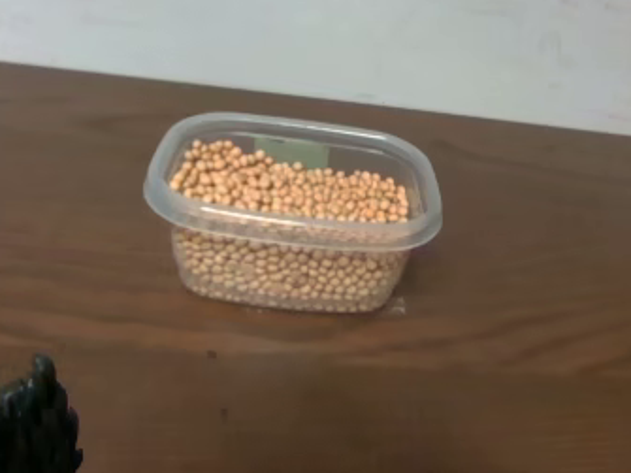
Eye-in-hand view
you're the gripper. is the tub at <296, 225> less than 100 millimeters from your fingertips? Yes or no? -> no
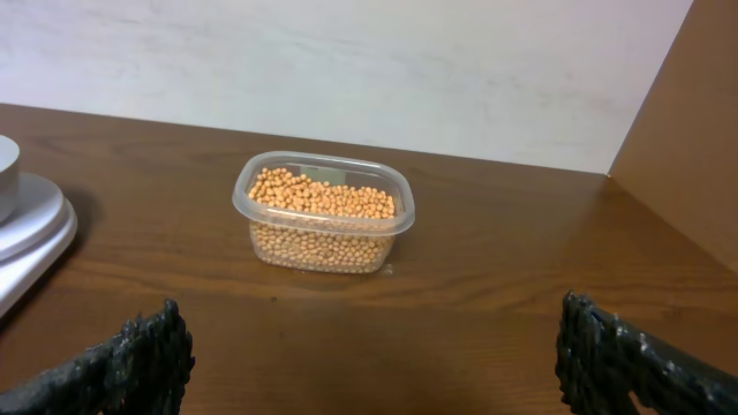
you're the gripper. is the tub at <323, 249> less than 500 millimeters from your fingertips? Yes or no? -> yes
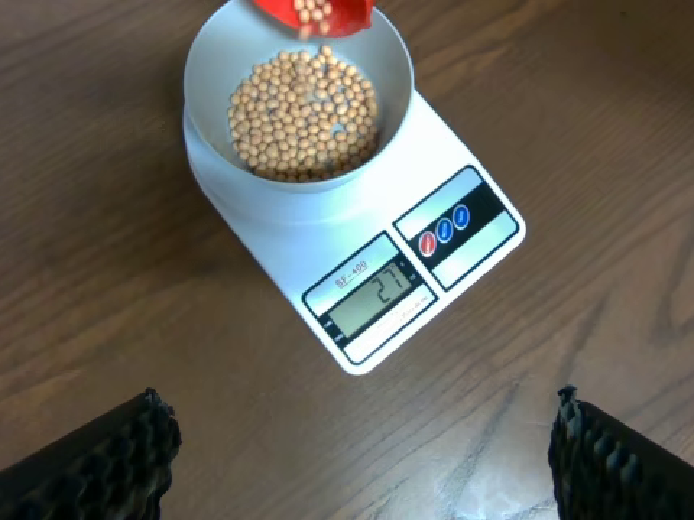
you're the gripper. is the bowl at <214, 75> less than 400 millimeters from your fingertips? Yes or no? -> yes
